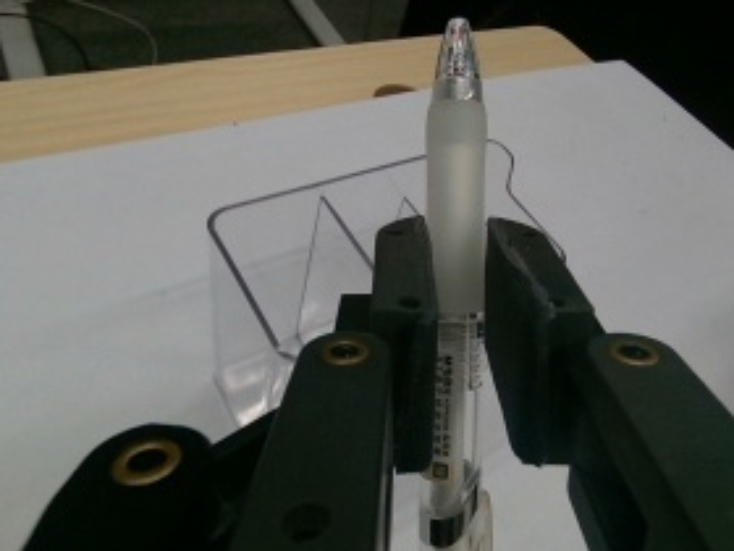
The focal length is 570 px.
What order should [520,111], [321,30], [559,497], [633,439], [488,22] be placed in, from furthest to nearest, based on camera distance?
[321,30]
[488,22]
[520,111]
[559,497]
[633,439]

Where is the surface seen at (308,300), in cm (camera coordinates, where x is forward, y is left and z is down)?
(23.9, 2.4, 1.0)

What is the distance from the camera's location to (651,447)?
5.6cm

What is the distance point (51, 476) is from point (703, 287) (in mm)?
368

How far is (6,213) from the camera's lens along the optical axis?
29.3cm

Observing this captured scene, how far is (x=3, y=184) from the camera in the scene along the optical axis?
11.97 inches

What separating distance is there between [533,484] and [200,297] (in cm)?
17.9

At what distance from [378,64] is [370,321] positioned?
1.426 ft

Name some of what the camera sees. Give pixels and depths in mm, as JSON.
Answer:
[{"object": "pen", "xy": [457, 195], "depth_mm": 98}]

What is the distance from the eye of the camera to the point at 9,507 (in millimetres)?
214

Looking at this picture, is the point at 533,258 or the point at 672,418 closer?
the point at 672,418

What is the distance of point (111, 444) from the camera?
2.57 inches

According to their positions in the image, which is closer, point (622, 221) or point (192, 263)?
point (192, 263)

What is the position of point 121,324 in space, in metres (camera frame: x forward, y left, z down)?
(0.268, 0.110, 0.022)

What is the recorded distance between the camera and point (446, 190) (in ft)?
0.320

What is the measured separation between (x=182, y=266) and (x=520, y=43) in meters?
0.423

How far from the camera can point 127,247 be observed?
294 millimetres

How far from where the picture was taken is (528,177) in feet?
1.269
